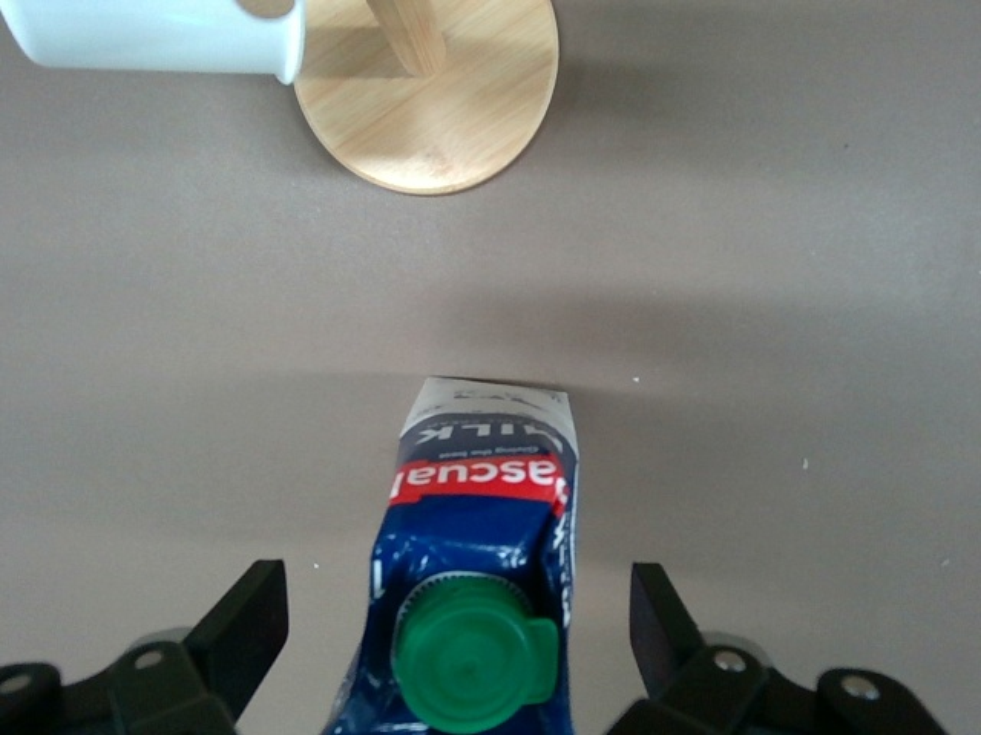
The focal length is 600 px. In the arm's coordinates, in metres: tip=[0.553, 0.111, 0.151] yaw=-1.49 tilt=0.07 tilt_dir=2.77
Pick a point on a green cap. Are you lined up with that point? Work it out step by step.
Green cap: pixel (468, 663)
Spot straight below the gripper: (458, 598)
Error right in the picture ≈ 0.006 m
Error up in the picture ≈ 0.009 m, after correcting for the viewing angle (in raw pixels, the point is below the landing spot)
Picture right, in the arm's axes = (cos(yaw), sin(yaw)) = (cos(-1.49), sin(-1.49)) = (0.081, -0.997)
Picture up, in the arm's axes = (-sin(yaw), cos(yaw)) = (0.997, 0.081)
Move = error right · picture right + error up · picture up = 0.006 · (0.081, -0.997) + 0.009 · (0.997, 0.081) = (0.009, -0.005) m
Goal = tip + move = (0.553, 0.111) + (0.009, -0.005) = (0.562, 0.106) m
Distance to move = √(0.009² + (-0.005)²) = 0.010 m
Lined up (within 0.02 m)? 0.010 < 0.02, so yes
